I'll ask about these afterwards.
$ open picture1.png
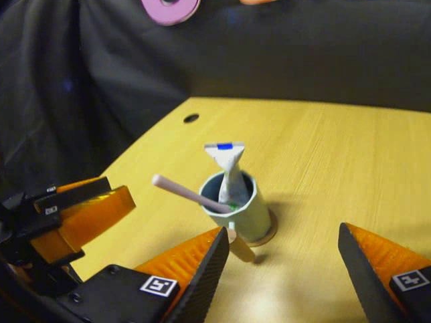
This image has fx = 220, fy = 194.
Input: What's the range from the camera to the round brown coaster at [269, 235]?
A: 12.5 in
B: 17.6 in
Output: A
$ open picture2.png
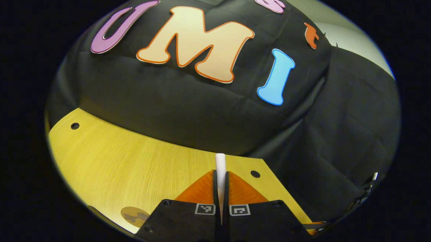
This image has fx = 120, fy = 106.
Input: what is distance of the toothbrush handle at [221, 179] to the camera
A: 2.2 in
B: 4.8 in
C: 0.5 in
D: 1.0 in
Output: B
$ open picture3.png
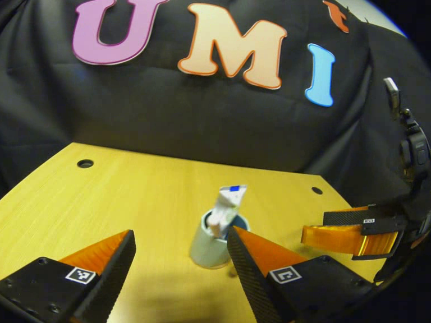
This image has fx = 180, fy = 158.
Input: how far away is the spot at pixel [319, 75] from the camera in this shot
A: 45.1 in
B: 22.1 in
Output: B
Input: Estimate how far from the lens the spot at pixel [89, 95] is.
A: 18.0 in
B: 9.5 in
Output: A
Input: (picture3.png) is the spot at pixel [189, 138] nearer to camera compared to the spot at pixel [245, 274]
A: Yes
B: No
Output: B
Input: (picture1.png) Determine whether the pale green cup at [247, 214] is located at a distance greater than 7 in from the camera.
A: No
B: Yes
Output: B
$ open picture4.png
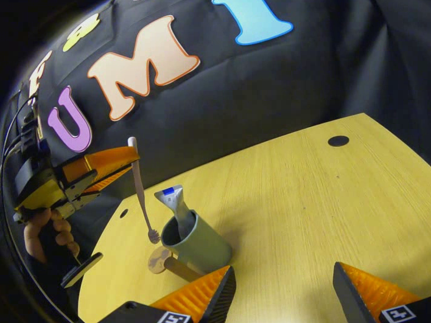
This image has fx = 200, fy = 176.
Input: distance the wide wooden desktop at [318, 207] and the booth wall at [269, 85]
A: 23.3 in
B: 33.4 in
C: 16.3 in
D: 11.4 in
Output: C
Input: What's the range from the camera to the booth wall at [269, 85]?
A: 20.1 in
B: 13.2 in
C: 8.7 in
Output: A
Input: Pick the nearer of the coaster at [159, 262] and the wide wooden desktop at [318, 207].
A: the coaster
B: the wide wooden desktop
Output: B
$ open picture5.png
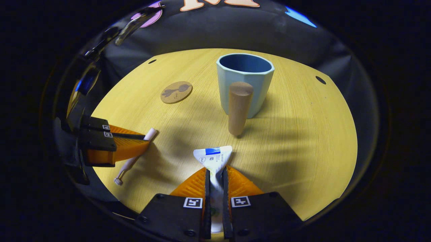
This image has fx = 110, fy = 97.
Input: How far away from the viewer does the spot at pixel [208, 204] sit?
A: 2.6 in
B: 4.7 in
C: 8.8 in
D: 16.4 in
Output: A
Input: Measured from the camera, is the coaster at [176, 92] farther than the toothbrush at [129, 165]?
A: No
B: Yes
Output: B
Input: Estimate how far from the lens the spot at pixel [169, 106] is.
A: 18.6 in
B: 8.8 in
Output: B
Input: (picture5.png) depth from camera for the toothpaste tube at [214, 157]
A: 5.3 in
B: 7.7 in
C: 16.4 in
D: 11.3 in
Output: A
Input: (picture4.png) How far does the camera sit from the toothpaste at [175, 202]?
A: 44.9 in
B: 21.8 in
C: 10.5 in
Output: C
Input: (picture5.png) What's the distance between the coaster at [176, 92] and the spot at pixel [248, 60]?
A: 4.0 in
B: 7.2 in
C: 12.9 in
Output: B
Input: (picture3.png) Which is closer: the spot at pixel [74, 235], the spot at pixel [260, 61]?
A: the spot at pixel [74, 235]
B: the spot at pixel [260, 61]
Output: A
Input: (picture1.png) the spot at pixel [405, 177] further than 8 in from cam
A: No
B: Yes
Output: B
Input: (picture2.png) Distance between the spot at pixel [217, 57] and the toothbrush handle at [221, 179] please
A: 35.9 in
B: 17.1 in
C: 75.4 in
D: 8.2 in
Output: B
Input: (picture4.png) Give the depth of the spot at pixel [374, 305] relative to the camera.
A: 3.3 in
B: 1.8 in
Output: B
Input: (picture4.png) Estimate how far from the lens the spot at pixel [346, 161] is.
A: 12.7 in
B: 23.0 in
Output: A
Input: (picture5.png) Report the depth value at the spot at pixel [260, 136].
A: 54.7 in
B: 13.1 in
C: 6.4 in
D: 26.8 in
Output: C
